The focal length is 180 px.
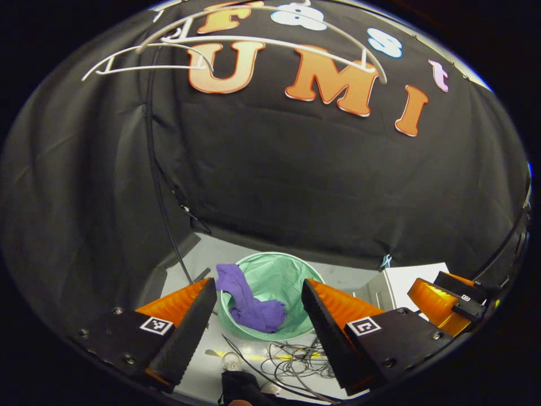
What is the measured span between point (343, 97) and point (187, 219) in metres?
1.078

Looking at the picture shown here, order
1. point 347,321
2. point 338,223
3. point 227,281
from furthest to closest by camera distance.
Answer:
point 338,223 > point 227,281 > point 347,321

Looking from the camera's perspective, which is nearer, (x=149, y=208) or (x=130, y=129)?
(x=130, y=129)

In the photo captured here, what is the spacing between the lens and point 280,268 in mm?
679

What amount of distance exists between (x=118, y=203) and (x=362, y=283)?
5.198ft

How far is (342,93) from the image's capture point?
0.486m

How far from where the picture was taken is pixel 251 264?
2.046 feet

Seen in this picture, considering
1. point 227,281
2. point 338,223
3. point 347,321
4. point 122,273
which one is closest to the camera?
point 347,321

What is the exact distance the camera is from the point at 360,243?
1060 mm

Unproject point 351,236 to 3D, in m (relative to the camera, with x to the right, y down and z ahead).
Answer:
(0.508, 0.233, 1.020)

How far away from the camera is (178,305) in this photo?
9.1 centimetres

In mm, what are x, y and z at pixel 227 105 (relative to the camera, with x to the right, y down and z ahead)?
(-155, -416, 572)

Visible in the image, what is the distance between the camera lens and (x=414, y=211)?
801mm

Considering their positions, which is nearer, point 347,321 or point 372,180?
point 347,321

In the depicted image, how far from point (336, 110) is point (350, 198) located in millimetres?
476

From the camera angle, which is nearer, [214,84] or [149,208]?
[214,84]

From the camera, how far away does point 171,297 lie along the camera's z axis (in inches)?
3.94

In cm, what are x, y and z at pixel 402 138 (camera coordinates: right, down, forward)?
(56.2, -30.9, 56.7)

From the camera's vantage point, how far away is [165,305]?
0.088m

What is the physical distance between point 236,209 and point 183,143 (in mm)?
475

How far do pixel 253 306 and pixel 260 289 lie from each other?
5.66 inches

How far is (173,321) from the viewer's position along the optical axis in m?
0.071

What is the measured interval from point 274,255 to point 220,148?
0.540 meters
